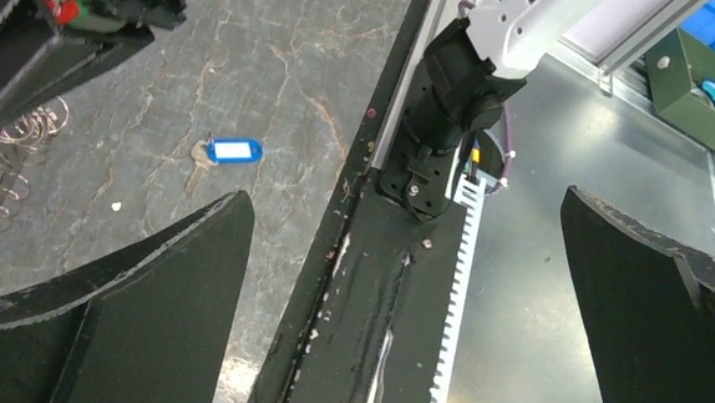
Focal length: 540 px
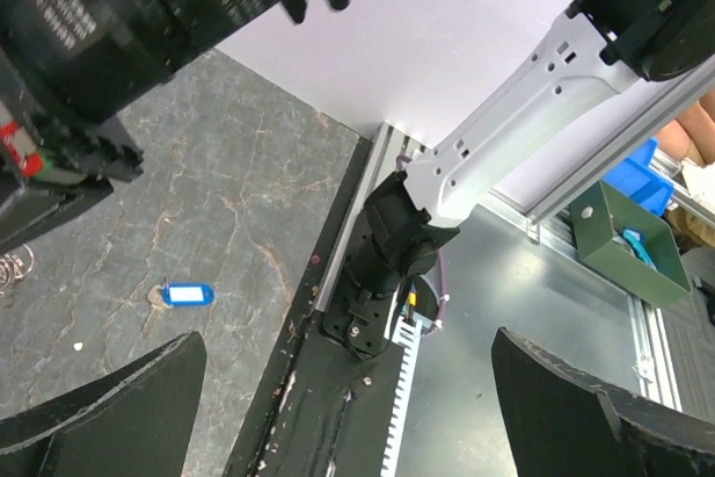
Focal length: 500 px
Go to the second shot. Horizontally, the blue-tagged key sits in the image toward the left.
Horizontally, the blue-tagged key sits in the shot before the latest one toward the left.
